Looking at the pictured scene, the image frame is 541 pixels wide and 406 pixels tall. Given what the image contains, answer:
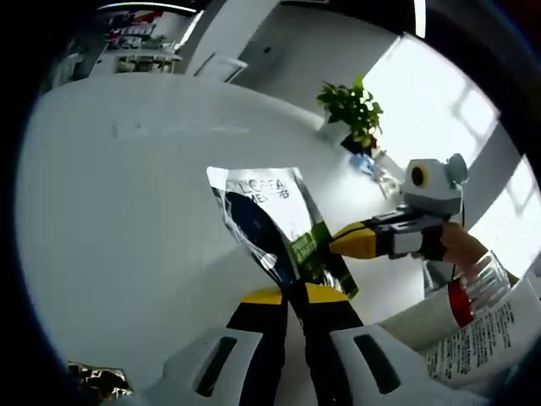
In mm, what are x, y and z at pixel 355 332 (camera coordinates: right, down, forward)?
(26, 47, 52)

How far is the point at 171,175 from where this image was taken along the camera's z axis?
0.596ft

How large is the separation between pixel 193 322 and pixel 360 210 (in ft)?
1.326

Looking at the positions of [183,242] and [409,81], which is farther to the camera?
[409,81]

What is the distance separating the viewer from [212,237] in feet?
0.534

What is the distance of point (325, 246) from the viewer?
0.543 feet

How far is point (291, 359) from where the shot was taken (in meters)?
0.111

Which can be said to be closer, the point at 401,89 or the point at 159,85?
the point at 159,85

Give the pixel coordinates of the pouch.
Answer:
(275, 224)

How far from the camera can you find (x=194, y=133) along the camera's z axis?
0.883 ft

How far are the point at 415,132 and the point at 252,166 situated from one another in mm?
2115

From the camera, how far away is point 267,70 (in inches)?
80.36

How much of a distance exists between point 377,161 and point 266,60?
218.1 cm

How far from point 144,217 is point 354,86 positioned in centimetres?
98.1

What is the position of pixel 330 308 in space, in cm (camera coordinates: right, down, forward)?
(2.1, 4.8, 7.5)

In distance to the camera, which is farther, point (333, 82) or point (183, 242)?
point (333, 82)

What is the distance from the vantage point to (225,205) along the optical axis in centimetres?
10.5

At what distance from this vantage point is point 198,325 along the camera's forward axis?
0.101 metres
